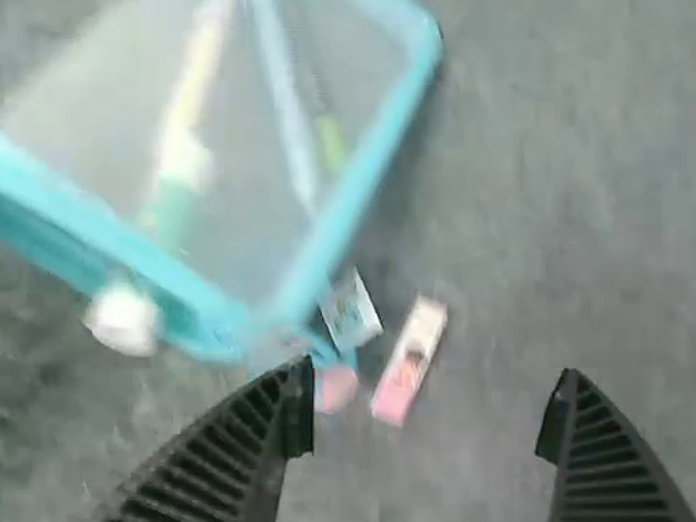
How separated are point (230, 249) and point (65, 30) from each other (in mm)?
163

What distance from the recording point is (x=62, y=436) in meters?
0.278

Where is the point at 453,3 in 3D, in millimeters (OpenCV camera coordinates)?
(57, -138, 337)

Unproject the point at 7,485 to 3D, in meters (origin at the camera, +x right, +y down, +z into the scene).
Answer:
(-0.147, 0.098, 0.272)

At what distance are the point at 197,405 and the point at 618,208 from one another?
240 millimetres

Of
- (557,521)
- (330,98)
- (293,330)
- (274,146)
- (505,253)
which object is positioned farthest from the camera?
(505,253)

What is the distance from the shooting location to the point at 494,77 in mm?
334

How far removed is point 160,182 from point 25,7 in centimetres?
14.8

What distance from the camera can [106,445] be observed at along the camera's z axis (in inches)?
11.01

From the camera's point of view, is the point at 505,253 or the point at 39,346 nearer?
the point at 39,346

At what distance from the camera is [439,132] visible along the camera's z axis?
32.5cm

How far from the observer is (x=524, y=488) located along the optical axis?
30.3 cm

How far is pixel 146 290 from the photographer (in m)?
0.209

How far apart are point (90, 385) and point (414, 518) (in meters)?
0.163

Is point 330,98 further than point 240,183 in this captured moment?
Yes

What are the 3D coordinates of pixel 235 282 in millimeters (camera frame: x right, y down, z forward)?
(-39, 7, 217)

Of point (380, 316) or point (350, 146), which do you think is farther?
point (380, 316)

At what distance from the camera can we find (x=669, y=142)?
34.2 centimetres

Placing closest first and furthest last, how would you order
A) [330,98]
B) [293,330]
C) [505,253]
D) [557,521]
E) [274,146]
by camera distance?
1. [557,521]
2. [293,330]
3. [274,146]
4. [330,98]
5. [505,253]

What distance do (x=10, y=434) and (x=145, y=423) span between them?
0.056 metres

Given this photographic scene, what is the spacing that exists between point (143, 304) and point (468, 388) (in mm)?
170

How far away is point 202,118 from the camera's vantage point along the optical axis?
251 millimetres

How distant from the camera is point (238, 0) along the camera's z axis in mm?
287
